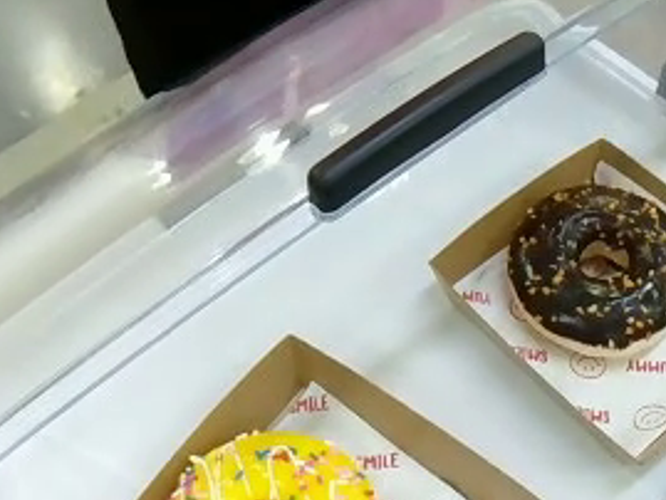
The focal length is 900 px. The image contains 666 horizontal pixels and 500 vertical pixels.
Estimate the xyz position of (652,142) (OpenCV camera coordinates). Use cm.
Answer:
(18.5, -6.6, 50.0)

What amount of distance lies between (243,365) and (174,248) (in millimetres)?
181

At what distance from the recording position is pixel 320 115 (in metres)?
0.288

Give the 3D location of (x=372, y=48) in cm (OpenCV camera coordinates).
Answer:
(1.3, -7.1, 30.8)

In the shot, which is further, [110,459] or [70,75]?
[70,75]

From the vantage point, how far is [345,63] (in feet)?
1.002

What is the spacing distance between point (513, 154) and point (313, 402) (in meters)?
0.189

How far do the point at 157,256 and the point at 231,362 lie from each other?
0.180 metres

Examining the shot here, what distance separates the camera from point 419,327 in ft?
1.461

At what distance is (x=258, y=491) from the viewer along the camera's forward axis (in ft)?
1.218

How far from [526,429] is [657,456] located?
0.211 ft

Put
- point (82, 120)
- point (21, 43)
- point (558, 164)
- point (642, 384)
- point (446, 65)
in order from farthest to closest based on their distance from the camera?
point (21, 43), point (82, 120), point (558, 164), point (642, 384), point (446, 65)

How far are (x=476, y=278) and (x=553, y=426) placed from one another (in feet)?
0.288

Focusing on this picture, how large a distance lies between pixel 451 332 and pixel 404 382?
0.036 meters

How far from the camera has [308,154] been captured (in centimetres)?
27.6

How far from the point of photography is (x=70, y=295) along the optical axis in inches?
10.74

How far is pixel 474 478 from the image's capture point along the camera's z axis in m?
0.382

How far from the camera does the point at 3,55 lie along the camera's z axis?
6.651ft

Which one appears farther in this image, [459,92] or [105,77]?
[105,77]

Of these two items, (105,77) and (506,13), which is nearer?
(506,13)

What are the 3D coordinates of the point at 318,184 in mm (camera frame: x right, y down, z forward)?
(-4, -19, 256)

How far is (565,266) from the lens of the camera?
42.6 cm

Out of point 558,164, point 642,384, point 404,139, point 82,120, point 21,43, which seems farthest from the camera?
point 21,43
